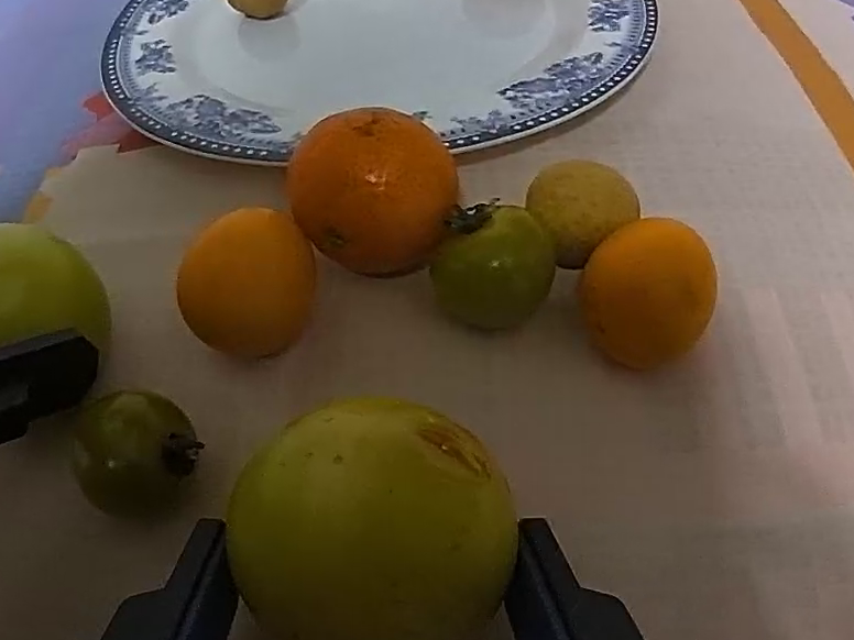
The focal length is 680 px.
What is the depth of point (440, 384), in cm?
15.5
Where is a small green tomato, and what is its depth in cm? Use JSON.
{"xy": [130, 452], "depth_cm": 13.0}
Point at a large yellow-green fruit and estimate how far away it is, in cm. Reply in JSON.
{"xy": [372, 525], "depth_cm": 9.2}
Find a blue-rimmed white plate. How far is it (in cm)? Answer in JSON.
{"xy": [581, 79], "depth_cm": 19.6}
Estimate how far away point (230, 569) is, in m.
0.108
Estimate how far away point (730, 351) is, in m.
0.151
